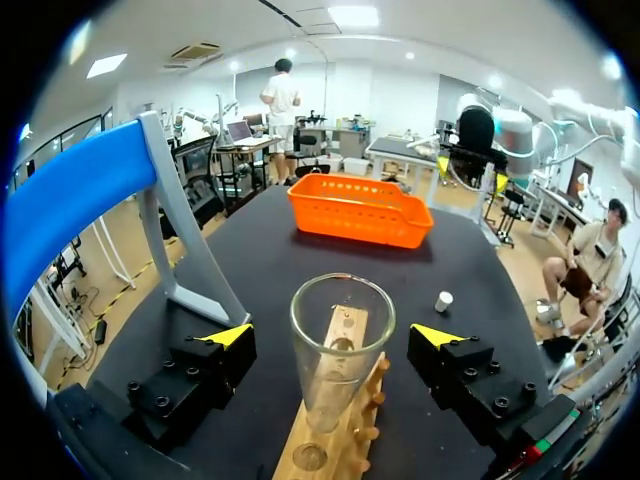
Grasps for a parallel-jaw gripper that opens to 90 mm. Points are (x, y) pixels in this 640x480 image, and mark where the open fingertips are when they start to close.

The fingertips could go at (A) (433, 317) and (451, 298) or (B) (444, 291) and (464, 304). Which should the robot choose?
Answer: A

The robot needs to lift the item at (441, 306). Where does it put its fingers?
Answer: [[430, 299], [452, 312]]

